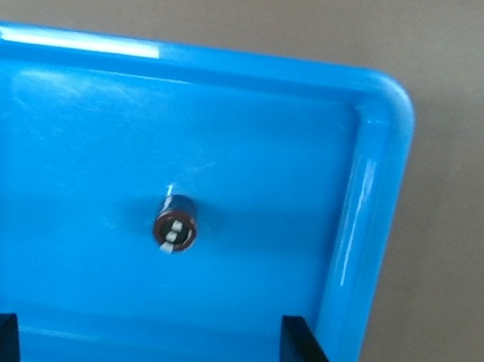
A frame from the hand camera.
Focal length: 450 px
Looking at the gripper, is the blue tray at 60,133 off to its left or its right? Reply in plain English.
To bring the tool in line with the blue tray at 60,133, nudge it left.
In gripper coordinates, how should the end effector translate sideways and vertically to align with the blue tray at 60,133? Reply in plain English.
The alignment correction needed for the blue tray at 60,133 in the gripper's frame is 3.0 inches left and 3.0 inches up.
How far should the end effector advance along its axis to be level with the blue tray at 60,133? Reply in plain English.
The fingertips would draw level with the blue tray at 60,133 after a forward move of 6.8 inches.
